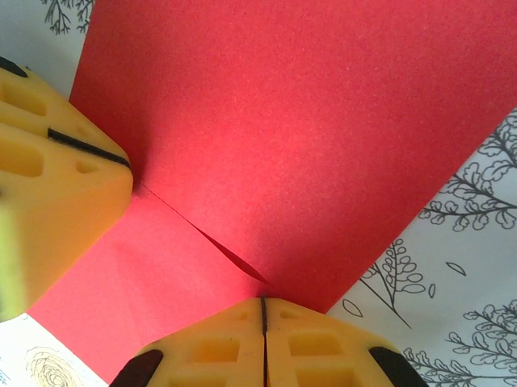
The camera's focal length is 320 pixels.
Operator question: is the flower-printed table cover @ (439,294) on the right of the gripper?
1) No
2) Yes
2

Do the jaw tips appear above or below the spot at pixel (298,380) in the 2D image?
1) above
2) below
1

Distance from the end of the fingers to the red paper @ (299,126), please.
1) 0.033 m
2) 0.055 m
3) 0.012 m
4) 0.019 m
2

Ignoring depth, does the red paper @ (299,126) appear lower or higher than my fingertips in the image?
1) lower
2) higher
2

